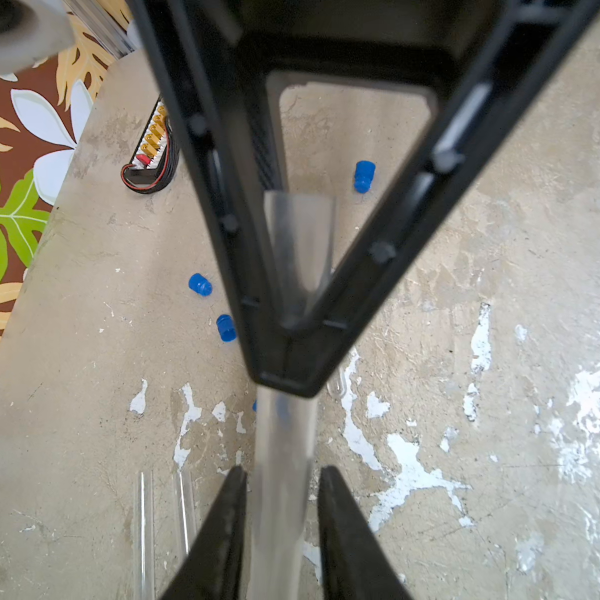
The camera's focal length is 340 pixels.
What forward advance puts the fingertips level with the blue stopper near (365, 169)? 8.9 inches
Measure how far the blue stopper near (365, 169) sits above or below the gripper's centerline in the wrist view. 2.0 inches up
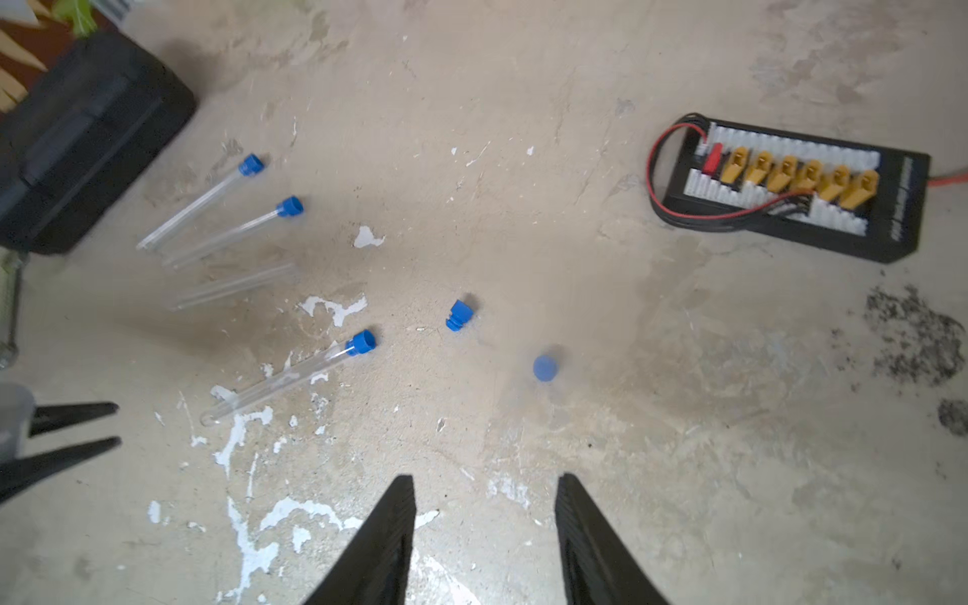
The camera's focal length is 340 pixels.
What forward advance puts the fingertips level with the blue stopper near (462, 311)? 6.4 inches
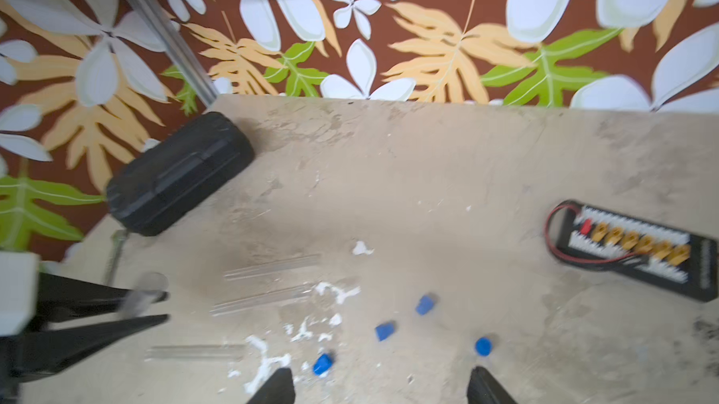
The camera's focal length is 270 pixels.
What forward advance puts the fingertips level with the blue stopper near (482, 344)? 5.5 inches
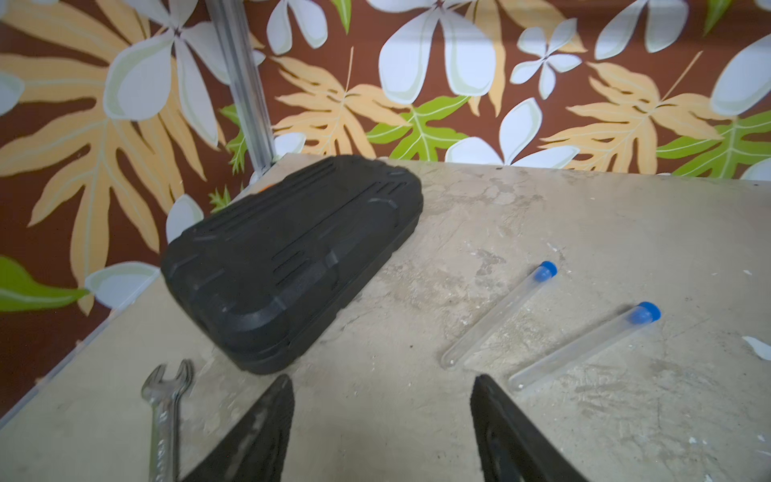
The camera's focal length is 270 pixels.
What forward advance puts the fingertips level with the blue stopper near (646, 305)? 4.9 inches
